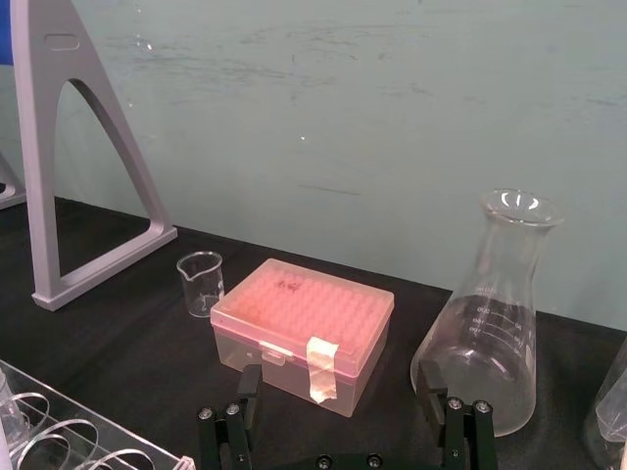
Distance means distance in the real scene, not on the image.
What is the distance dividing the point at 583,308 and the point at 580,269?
2.77 inches

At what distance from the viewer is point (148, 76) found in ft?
2.448

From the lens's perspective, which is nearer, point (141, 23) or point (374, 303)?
point (374, 303)

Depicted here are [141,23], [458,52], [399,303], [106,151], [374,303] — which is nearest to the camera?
[374,303]

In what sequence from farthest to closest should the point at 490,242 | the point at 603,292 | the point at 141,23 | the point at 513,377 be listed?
1. the point at 141,23
2. the point at 603,292
3. the point at 513,377
4. the point at 490,242

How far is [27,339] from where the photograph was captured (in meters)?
0.324

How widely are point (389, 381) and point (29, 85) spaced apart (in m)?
0.361

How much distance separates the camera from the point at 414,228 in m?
0.660

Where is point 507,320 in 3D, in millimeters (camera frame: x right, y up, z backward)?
(113, -47, -227)

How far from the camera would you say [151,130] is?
31.72 inches

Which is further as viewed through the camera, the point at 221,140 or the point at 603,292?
the point at 221,140

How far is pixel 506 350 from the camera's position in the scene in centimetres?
23.5

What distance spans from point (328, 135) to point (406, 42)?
0.604 ft

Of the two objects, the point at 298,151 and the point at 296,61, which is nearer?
the point at 296,61

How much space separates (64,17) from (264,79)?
37.1 centimetres

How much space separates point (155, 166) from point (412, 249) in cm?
57.9

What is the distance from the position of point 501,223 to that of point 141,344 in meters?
0.288

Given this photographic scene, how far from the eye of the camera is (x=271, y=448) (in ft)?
0.798

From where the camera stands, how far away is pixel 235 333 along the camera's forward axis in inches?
10.75

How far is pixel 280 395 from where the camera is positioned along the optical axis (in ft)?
0.913

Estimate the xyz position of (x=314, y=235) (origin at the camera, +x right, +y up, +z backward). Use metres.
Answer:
(-0.005, 0.011, -0.759)

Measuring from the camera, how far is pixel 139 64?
74.2 cm

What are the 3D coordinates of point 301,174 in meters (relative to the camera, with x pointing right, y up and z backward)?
(-0.030, 0.122, -0.707)
